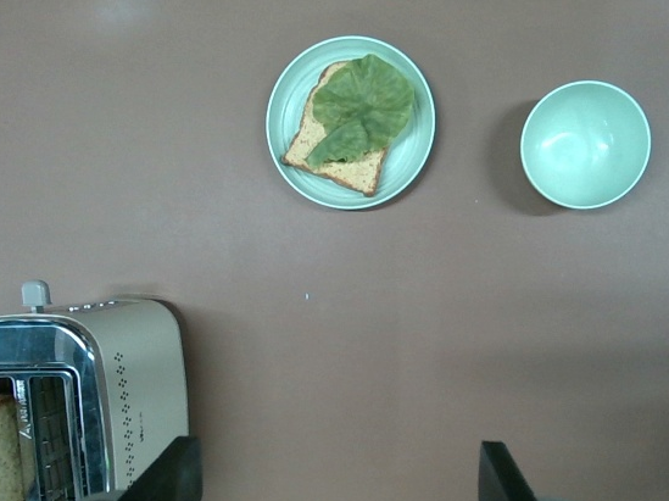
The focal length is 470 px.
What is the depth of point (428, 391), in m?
0.589
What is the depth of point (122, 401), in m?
0.471
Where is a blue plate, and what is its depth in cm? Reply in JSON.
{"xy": [408, 154], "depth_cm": 56.0}
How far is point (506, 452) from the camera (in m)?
0.142
